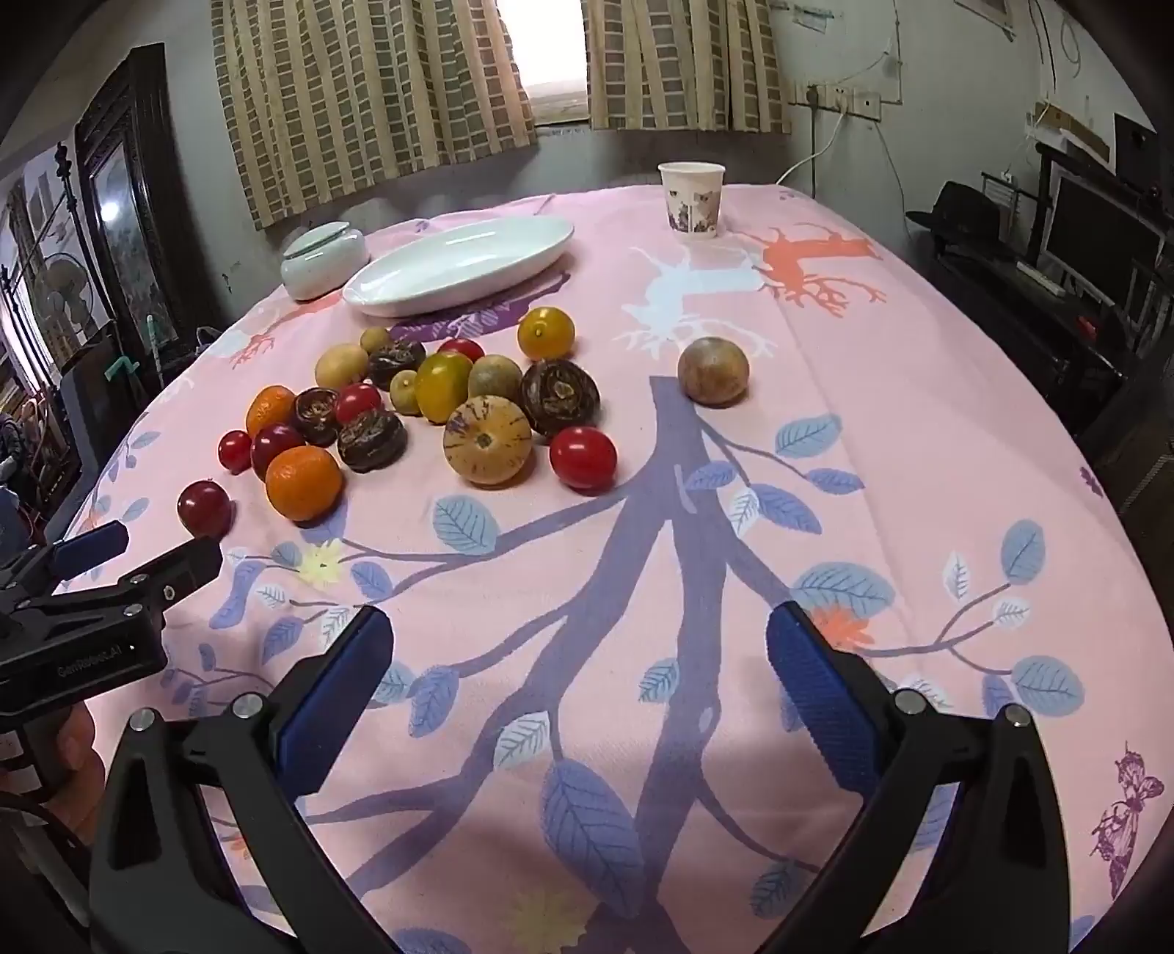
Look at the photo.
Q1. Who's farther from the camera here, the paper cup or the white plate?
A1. the white plate

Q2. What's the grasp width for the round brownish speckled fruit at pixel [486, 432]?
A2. 0.041 m

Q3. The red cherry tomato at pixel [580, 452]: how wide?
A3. 0.030 m

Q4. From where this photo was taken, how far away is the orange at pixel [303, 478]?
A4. 0.205 m

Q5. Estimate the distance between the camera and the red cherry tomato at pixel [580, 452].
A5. 0.197 m

